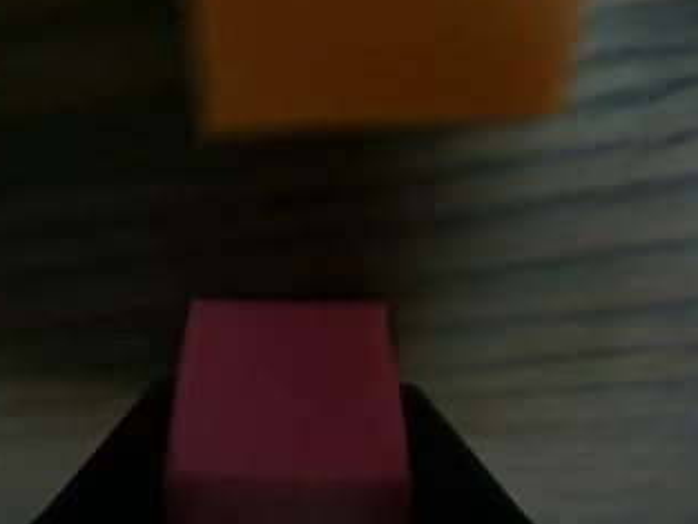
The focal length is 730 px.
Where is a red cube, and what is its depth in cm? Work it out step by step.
Location: (288, 467)
Edges: (170, 430), (402, 430)
Apparent size = 402 - 170 = 232 px
Actual size ≈ 2.5 cm
Distance = focal length * actual size / apparent size = 730 * 2.5 / 232 = 7.9 cm
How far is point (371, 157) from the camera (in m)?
0.084
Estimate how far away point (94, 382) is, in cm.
10.4
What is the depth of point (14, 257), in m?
0.093
